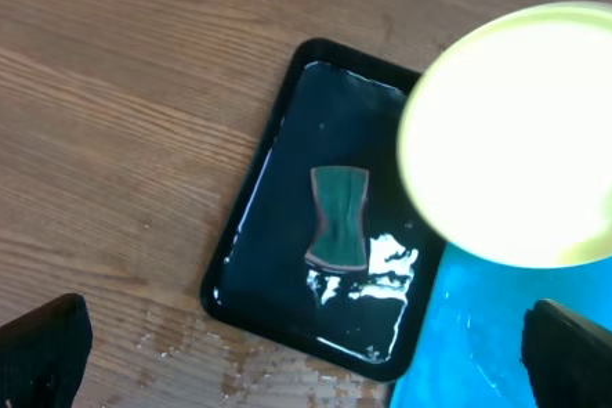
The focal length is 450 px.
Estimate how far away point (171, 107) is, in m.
0.44
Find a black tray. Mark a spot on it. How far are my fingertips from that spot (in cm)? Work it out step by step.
Where the fingertips would meet: pixel (304, 319), depth ≈ 9.5 cm
Black tray: pixel (344, 317), depth ≈ 40.5 cm
Forward = object depth - fingertip depth = 40.5 - 9.5 = 31.0 cm
Right of the fingertips ≈ 3.3 cm
Down from the fingertips ≈ 10.8 cm
Total distance = sqrt(forward^2 + right^2 + down^2) = sqrt(31.0^2 + 3.3^2 + 10.8^2) = 33.0 cm
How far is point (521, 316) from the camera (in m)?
0.41
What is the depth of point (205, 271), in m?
0.41
